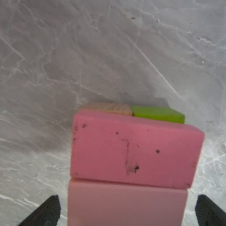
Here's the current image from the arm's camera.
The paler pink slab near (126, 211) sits 1.9 centimetres from the gripper's fingertips.
